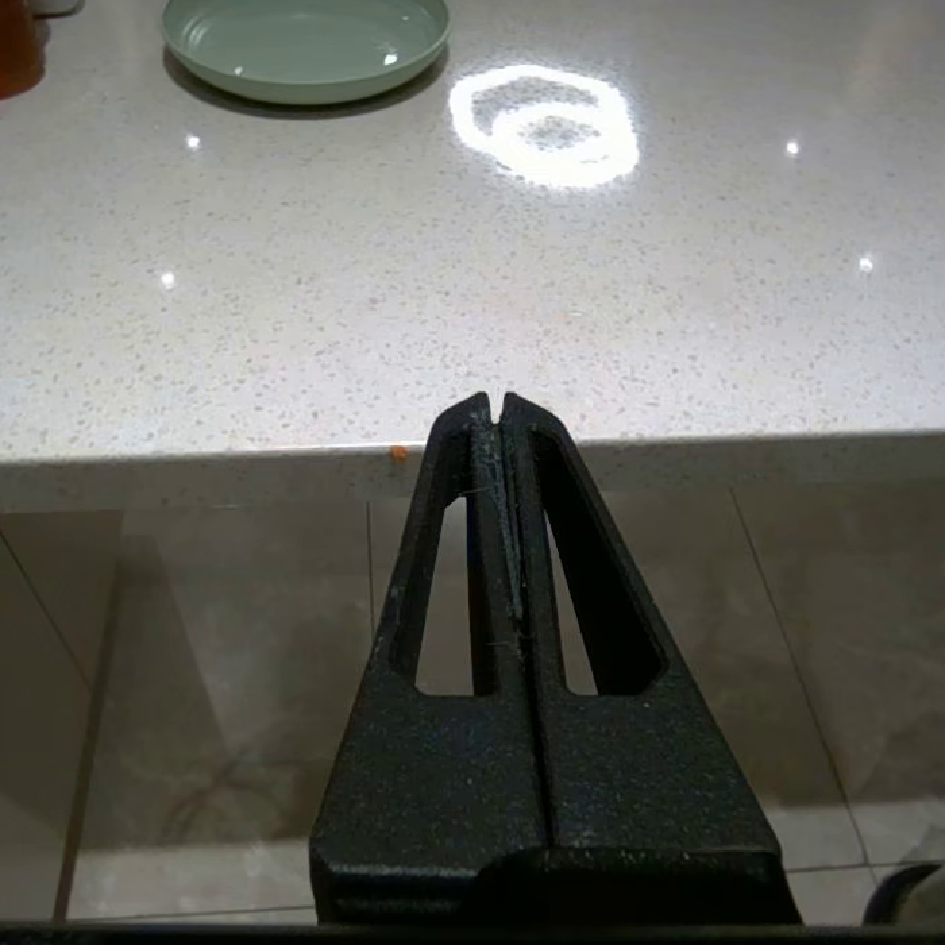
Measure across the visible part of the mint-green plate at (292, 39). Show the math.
Physical size ≈ 18.9 cm
Edge pixels: (165, 39), (446, 39)
Size in the image = 446 − 165 = 281 px
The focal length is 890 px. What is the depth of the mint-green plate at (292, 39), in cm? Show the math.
Depth = focal length × physical size ÷ size in the image = 890 × 18.9 ÷ 281 = 59.9 cm
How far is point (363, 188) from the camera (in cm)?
52.1
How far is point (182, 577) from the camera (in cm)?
135.6
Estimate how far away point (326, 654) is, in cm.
127.7
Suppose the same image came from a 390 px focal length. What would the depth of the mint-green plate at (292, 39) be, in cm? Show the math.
Depth = focal length × physical size ÷ size in the image = 390 × 18.9 ÷ 281 = 26.2 cm
